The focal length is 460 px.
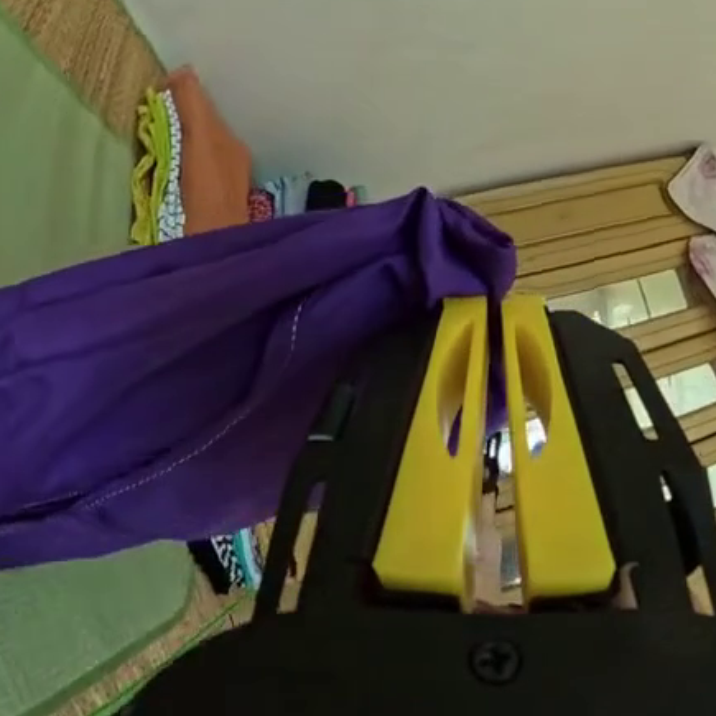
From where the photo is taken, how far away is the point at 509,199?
1696 mm

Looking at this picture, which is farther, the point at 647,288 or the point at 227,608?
the point at 647,288

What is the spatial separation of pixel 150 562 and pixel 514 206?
1.66 m

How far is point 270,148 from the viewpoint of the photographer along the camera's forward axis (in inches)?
51.53

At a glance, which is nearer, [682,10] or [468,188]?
[682,10]

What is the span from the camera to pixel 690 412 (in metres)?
1.47

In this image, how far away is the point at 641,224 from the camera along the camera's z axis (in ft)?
5.11

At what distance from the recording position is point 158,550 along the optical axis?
64.5 cm

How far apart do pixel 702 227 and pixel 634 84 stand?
0.73 meters

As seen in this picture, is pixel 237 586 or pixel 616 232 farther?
pixel 616 232

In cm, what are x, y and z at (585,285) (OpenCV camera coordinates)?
(84.8, -27.1, 158.9)

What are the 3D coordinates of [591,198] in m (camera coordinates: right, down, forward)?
(0.914, -0.644, 1.618)

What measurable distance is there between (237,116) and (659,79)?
1.33m

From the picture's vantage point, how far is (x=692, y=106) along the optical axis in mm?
1248

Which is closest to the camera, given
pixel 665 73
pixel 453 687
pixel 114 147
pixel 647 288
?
pixel 453 687

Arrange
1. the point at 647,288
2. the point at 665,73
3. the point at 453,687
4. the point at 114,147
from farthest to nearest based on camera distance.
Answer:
the point at 647,288 → the point at 665,73 → the point at 114,147 → the point at 453,687

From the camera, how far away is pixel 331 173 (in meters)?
1.49

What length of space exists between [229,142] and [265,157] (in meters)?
0.36

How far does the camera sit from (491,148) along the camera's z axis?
4.858 feet

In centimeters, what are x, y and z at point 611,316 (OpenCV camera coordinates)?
(95.5, -14.9, 157.8)

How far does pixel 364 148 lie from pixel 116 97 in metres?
0.83

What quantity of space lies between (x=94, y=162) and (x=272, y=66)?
55.0cm

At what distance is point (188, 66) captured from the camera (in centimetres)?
90.8
